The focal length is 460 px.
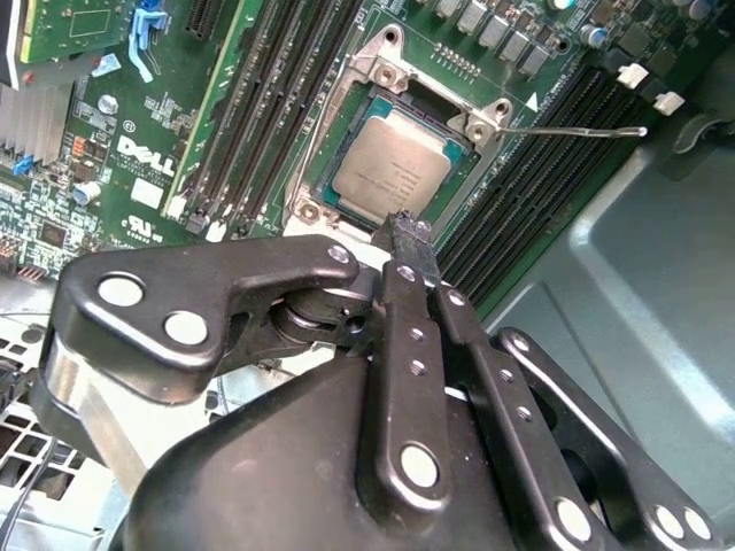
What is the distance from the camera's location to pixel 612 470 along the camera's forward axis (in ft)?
0.305

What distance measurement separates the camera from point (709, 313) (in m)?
0.148

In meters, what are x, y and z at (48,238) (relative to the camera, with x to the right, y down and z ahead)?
(-0.161, -0.018, 0.228)

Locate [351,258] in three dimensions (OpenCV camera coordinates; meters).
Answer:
(-0.004, -0.004, 0.116)

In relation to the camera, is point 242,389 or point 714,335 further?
point 242,389

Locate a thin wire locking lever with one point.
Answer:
(574, 131)

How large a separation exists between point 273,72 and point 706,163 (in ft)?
0.573

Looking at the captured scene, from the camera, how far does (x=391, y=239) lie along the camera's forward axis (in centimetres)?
15.1

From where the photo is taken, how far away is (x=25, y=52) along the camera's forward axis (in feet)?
0.395

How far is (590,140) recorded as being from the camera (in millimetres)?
200

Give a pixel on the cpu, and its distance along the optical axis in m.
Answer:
[391,172], 0.201 m

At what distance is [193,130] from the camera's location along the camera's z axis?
168 mm

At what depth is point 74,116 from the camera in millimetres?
197

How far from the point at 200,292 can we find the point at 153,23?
0.148 m

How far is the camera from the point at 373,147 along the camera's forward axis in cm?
19.6

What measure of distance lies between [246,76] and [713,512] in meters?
0.212

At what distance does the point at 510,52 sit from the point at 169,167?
15.6 cm

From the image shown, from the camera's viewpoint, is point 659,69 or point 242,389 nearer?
point 659,69

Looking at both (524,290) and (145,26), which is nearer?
(145,26)
